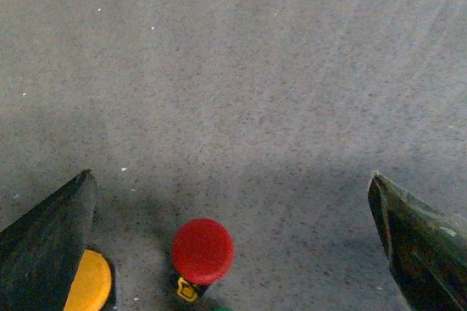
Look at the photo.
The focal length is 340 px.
**I'm curious how wide the red button at (202, 249) is.
1) 4cm 2) 2cm**
1)

**Camera distance of the bench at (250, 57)?
1) 41cm 2) 74cm**
1)

**how far is it the yellow button at (91, 281) to the bench
1) 55cm 2) 30cm 3) 17cm**
2)

**depth of the red button at (202, 249)
1) 12cm 2) 20cm**
2)

